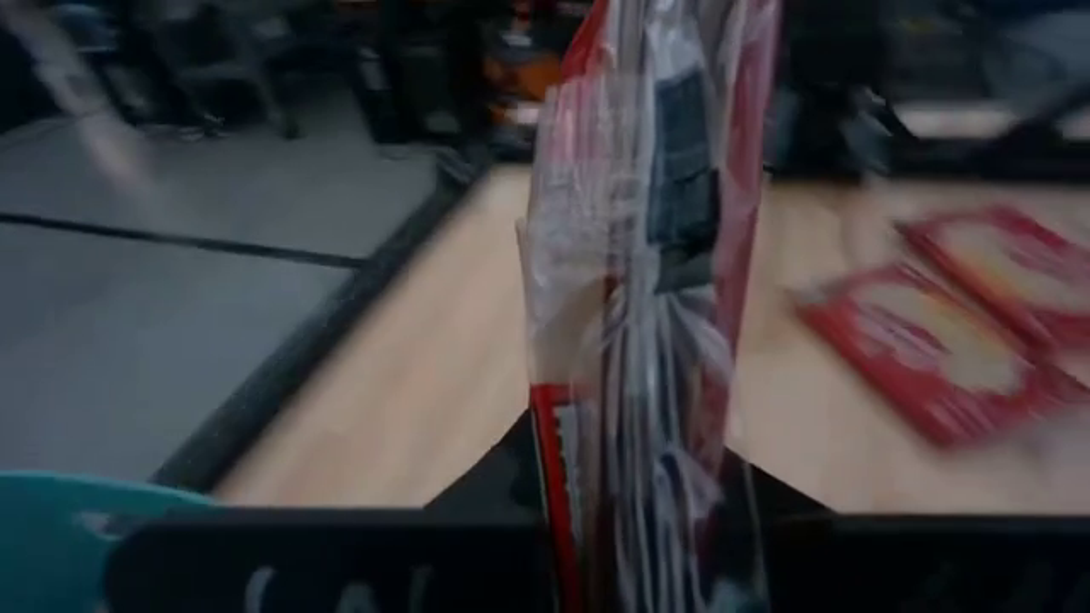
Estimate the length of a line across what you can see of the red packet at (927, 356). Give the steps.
Real size ≈ 15.0 cm
Endpoints: (830, 285), (1020, 423)
Size in the image = √((1020 − 830)² + (423 − 285)²) = 235 px
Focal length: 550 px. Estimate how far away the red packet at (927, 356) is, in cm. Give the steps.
Depth = focal length × real size ÷ size in the image = 550 × 15.0 ÷ 235 = 35.1 cm
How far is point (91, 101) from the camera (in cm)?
352.4
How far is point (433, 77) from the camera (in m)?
2.619
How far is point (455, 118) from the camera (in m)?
2.734
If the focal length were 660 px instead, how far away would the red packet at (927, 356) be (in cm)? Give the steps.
Depth = focal length × real size ÷ size in the image = 660 × 15.0 ÷ 235 = 42.1 cm
